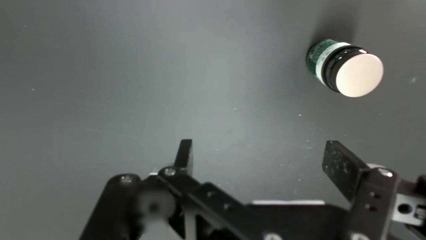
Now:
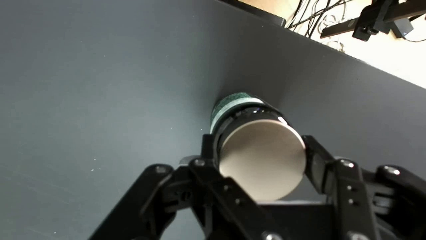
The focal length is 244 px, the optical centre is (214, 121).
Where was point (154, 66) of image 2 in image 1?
[266, 35]
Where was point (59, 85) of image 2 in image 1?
[211, 62]
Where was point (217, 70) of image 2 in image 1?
[308, 28]
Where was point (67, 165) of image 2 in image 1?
[220, 109]
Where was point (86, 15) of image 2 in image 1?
[222, 15]
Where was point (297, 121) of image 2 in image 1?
[365, 48]
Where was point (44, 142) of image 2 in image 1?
[206, 98]
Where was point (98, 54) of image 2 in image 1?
[231, 37]
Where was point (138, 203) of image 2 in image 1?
on the gripper
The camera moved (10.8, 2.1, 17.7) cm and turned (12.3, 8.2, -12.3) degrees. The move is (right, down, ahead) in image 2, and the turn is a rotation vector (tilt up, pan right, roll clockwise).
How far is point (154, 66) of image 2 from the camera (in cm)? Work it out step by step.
Match in image 1: (266, 35)
Lens distortion: small
Without the rotation = (266, 35) rotated by (-12.3, -8.2, 12.3) degrees = (239, 100)
Shift in x = 239 − 154 = 85 px
Pixels from centre = 239 − 214 = 25 px
Depth = (focal length × move right − pixels from centre × move ahead) ÷ shift = (244 × 10.8 − 25 × 17.7) ÷ 85 = (2635.2 − 442.5) ÷ 85 = 2192.7 ÷ 85 = 25.8 cm
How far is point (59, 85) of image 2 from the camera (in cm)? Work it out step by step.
Match in image 1: (211, 62)
Lens distortion: small
Without the rotation = (211, 62) rotated by (-12.3, -8.2, 12.3) degrees = (183, 112)
Shift in x = 183 − 59 = 124 px
Pixels from centre = 183 − 214 = -31 px
Depth = (focal length × move right − pixels from centre × move ahead) ÷ shift = (244 × 10.8 − (-31) × 17.7) ÷ 124 = (2635.2 − (-548.7)) ÷ 124 = 3183.9 ÷ 124 = 25.7 cm
